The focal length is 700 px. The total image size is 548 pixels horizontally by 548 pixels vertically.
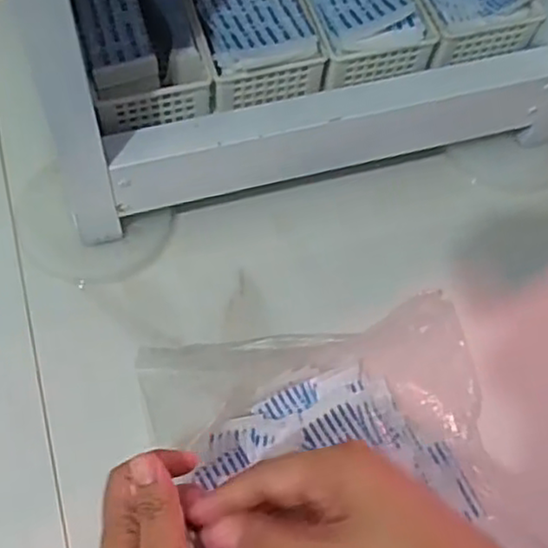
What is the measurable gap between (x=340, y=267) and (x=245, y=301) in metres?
0.072

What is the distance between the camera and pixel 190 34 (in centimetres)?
45.1

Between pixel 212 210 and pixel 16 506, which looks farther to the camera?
pixel 212 210

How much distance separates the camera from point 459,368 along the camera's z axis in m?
0.460

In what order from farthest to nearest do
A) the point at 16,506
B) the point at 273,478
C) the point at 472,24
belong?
the point at 472,24 > the point at 16,506 > the point at 273,478

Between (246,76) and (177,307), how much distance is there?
6.08 inches

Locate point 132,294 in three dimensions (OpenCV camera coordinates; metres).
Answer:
(-0.095, 0.014, 0.465)

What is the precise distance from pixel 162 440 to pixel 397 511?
7.77 inches

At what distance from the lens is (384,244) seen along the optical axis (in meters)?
0.499

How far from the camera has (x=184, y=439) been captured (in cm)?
41.9

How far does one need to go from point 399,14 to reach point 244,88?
11.2 cm

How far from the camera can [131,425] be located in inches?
16.75

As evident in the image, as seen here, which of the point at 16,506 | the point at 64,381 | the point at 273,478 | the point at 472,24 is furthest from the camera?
the point at 472,24

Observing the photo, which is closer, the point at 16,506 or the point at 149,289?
the point at 16,506

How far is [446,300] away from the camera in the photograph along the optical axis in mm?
480

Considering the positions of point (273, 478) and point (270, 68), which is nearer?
point (273, 478)

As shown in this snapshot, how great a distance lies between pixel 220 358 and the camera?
446 millimetres

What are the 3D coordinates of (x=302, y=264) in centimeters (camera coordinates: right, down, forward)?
(2.0, -0.7, 49.0)

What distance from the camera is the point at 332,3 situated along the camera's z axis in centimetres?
47.3

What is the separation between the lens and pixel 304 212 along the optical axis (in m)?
0.510

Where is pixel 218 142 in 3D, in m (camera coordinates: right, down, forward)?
(-0.034, -0.079, 0.427)

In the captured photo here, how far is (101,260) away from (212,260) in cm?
7.5

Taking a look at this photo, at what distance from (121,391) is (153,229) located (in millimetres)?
118
